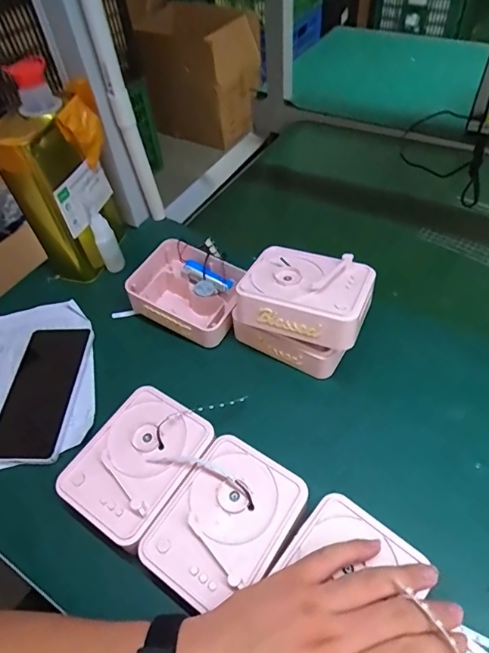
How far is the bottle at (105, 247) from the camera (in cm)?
58.1
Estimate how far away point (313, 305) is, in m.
0.432
